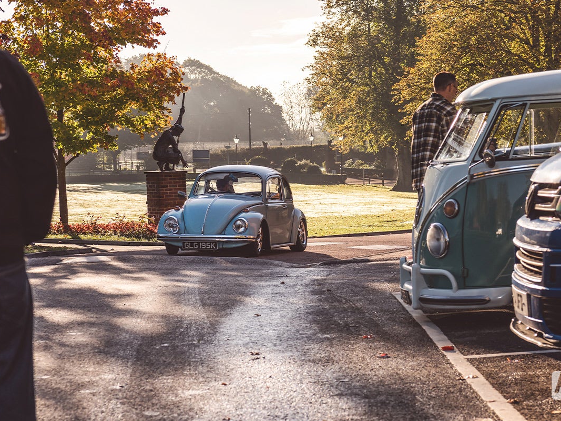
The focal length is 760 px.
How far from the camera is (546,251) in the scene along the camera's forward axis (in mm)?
4477

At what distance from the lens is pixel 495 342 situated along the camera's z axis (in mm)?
6239

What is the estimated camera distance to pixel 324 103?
63.6 metres

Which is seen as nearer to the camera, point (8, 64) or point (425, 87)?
point (8, 64)

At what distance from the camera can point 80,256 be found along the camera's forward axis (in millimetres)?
14528

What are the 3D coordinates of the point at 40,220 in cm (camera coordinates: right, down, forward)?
(-92, 4, 289)

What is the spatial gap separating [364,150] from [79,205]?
39651 mm

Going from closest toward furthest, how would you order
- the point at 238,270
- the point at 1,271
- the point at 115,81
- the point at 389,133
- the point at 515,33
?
the point at 1,271
the point at 238,270
the point at 115,81
the point at 515,33
the point at 389,133

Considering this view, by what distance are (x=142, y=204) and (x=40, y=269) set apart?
1090 inches

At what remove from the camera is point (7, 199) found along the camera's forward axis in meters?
2.74

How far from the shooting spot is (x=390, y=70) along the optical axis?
53803 mm

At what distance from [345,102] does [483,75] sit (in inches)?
866

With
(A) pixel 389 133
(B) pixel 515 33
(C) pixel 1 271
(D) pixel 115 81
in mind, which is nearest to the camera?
(C) pixel 1 271

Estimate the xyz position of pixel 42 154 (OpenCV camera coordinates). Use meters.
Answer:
(-0.90, -0.21, 2.85)

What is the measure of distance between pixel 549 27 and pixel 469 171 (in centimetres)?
2658

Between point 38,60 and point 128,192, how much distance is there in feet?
99.7

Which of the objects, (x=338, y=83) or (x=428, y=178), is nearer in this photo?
(x=428, y=178)

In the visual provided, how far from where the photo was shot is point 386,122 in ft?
177

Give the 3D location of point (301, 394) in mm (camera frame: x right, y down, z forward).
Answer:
(130, 1167, 4808)

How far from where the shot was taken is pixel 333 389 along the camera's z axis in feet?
16.1

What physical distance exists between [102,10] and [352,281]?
14561 millimetres

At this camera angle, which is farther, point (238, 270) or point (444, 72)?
point (238, 270)

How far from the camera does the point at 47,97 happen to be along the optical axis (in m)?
20.8
